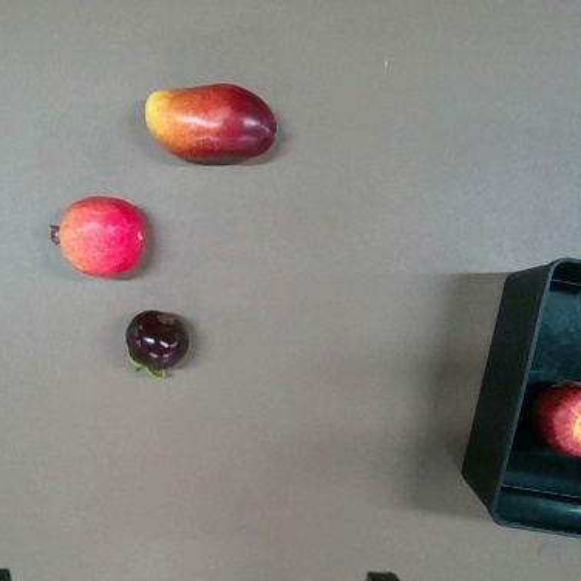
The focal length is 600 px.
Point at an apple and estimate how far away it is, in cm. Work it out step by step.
Position in the image: (578, 419)
Edges: (576, 383), (576, 456)
Span in the image = 456 − 383 = 73 px
True span ≈ 6.9 cm
Distance from the camera = focal length × true span ÷ span in the image = 600 × 6.9 ÷ 73 = 56.7 cm
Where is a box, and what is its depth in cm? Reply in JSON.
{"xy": [509, 385], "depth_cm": 54.4}
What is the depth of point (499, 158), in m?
0.588
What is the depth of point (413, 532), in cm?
65.0
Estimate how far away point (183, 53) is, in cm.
57.8
